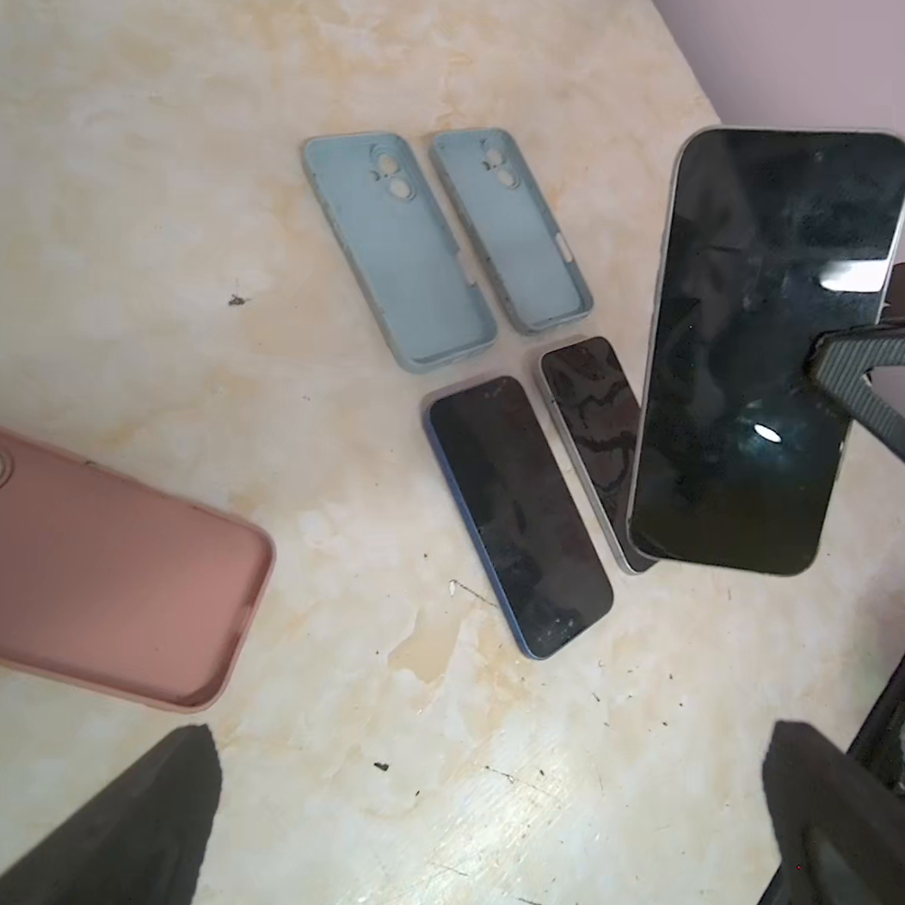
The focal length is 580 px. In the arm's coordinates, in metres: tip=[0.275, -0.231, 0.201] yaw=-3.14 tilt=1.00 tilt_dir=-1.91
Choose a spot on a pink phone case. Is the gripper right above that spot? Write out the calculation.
Pink phone case: pixel (37, 566)
Spot straight below the gripper: (280, 743)
Gap right in the image ≈ -0.102 m
Gap up in the image ≈ 0.059 m
Image right, in the arm's axes = (cos(yaw), sin(yaw)) = (cos(-3.14), sin(-3.14)) = (-1.000, -0.002)
Image up, in the arm's axes = (-sin(yaw), cos(yaw)) = (0.002, -1.000)
Move = gap right × image right + gap up × image up = -0.102 × (-1.000, -0.002) + 0.059 × (0.002, -1.000) = (0.102, -0.059) m
New position = tip + move = (0.275, -0.231) + (0.102, -0.059) = (0.377, -0.290) m
Length of the move = √(0.102² + (-0.059)²) = 0.118 m
Lined up (within 0.02 m)? 0.118 ≥ 0.02, so no
